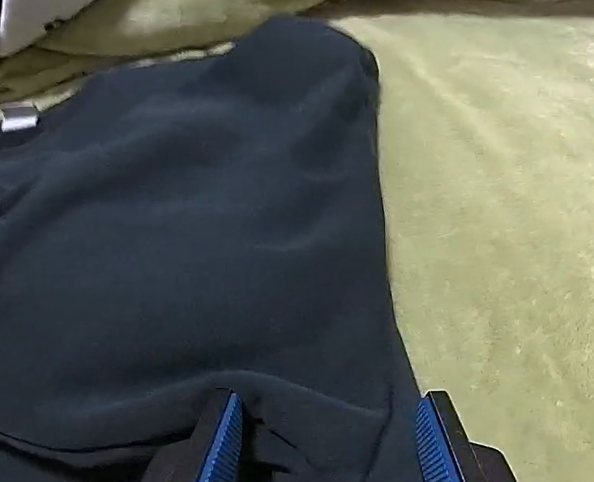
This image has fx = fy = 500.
How far is the sweatshirt at x=158, y=228 from point x=109, y=431 in centimeters? Reply in plain English. Answer: It's about 6.8 cm.
does point x=514, y=269 exceed 9 cm in distance from the camera
True or false? Answer: true
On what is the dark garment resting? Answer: The dark garment is resting on a light green, soft-looking fabric.
What's the range from the camera to the sweatshirt at x=158, y=228 in centimeters? Reply in plain English. Answer: Looks like 16.1 cm.
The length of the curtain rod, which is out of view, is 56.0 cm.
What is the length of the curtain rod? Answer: 56.0 cm
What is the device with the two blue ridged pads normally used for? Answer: Gripping and picking up objects
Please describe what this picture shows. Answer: The picture shows a dark garment spread out on light green fabric, with two black gripper fingers with blue ridged pads at the bottom edge.
When you look at this picture and think about how far things are from the camera, which would you say is nearer, point x=23, y=82 or point x=176, y=427? Reply in plain English. Answer: The nearer one is point x=176, y=427.
